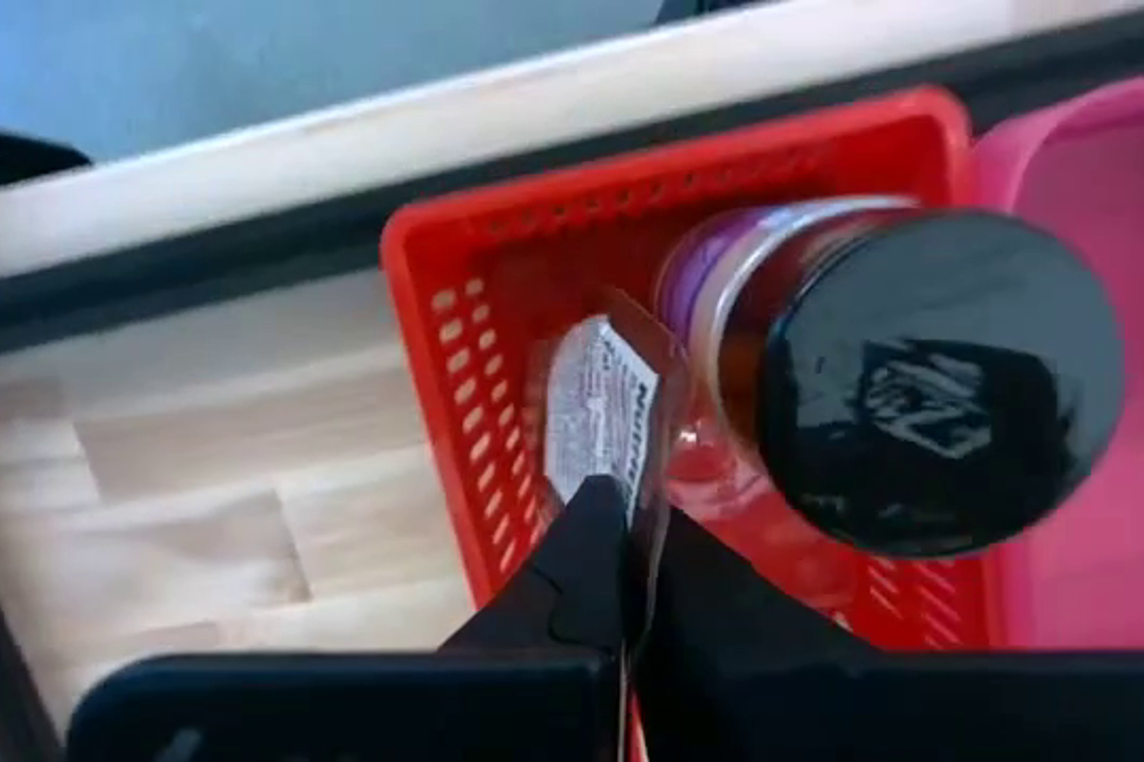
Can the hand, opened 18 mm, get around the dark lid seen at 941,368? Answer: no
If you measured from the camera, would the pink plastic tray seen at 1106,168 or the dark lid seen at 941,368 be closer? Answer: the dark lid
